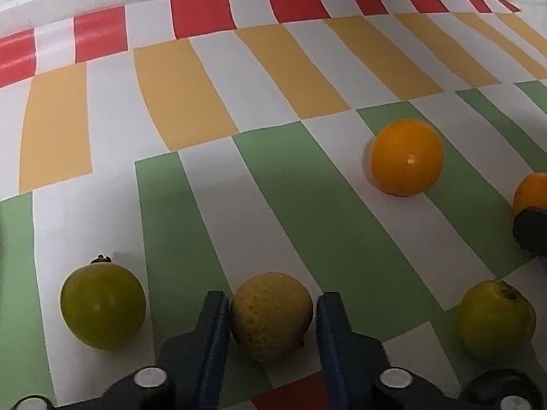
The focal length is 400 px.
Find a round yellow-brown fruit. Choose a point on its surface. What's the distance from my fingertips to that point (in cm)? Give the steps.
Where the fingertips would meet: pixel (271, 306), depth ~ 13.1 cm
Round yellow-brown fruit: pixel (272, 317), depth ~ 11.0 cm
Forward = object depth - fingertip depth = 11.0 - 13.1 = -2.1 cm
Right of the fingertips ~ 0.0 cm
Down from the fingertips ~ -0.2 cm
Straight-line distance = sqrt(forward**2 + right**2 + down**2) = sqrt((-2.1)**2 + 0.0**2 + (-0.2)**2) = 2.1 cm
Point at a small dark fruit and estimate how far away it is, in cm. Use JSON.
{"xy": [499, 388], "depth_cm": 9.6}
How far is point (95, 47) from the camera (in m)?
0.238
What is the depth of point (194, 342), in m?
0.094
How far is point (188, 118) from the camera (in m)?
0.197
